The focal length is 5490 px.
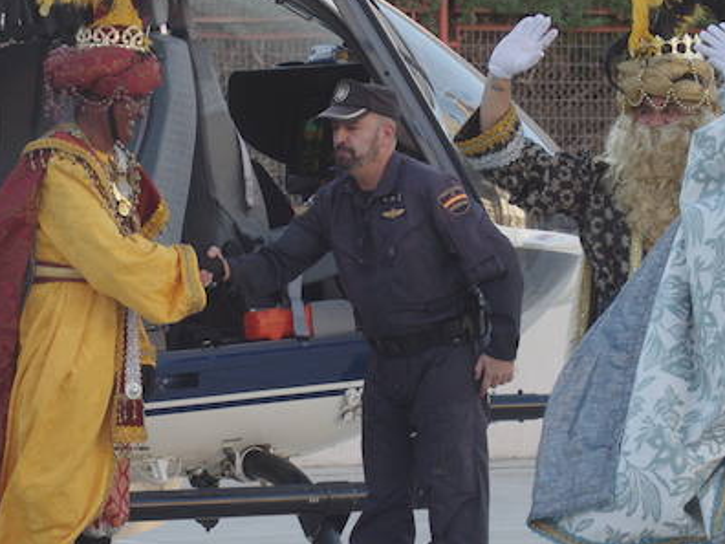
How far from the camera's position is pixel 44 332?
645 inches

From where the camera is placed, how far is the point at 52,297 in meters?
16.4

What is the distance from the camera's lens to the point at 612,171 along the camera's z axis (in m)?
15.6

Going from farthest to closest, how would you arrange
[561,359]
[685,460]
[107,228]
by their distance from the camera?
[561,359]
[107,228]
[685,460]

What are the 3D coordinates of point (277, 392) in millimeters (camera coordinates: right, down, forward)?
(-281, 399, 18137)

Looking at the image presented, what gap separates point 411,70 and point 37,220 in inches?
73.7

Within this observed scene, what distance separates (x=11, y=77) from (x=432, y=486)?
2397 mm

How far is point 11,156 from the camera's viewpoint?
60.0 ft

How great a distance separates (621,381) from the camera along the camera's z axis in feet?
42.9

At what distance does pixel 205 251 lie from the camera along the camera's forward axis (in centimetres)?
1835

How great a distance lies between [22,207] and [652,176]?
215 centimetres

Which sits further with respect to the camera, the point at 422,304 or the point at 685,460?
the point at 422,304

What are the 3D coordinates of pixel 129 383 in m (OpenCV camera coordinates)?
(-0.70, 0.34, 16.51)

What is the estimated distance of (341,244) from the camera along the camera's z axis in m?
17.0

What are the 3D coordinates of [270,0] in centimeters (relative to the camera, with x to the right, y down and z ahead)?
(-31, -92, 1869)

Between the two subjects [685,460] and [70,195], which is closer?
[685,460]

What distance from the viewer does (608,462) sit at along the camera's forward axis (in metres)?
12.9

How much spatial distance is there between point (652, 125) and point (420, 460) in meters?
2.03

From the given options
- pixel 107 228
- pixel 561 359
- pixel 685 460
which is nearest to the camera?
pixel 685 460

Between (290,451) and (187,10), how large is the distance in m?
1.55

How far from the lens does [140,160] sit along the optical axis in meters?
17.8

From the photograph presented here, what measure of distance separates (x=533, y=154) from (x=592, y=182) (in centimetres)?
60

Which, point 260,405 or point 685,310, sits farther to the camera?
point 260,405
